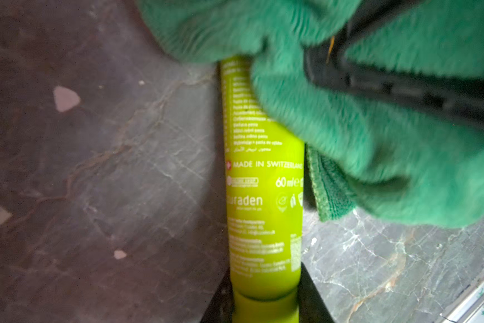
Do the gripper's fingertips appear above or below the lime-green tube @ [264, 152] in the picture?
below
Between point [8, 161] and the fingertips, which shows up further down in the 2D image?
the fingertips
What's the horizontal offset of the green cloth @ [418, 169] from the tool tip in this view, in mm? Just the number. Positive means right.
+58
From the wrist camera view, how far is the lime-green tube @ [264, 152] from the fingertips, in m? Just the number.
0.06
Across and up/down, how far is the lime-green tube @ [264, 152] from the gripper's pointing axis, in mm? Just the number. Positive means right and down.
[-1, -59]
